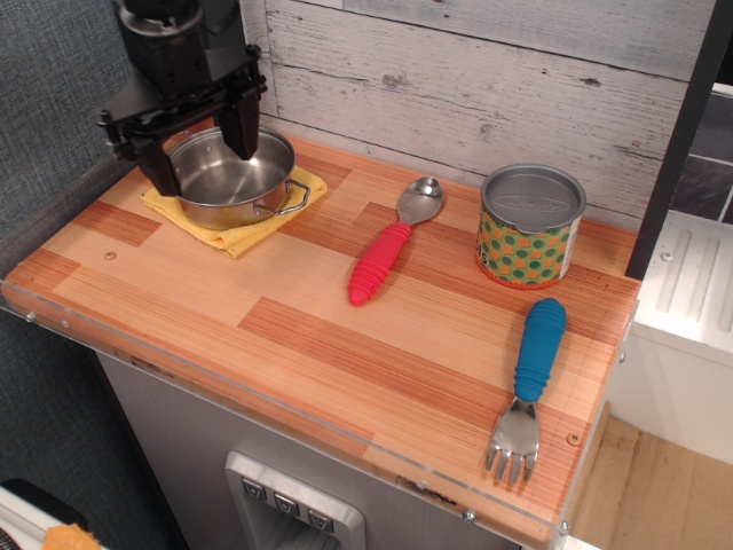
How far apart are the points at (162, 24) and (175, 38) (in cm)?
1.0
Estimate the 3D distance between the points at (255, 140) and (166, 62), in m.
0.087
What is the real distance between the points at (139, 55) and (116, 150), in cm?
5.3
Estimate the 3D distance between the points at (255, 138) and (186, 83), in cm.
6.7
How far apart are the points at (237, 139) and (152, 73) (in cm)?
7.9
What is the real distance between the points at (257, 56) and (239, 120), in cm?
3.9
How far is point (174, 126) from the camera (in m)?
0.401
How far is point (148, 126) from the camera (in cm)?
39.6
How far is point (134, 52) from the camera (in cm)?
38.1
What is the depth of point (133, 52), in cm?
38.3
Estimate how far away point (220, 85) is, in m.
0.417
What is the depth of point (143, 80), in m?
0.391
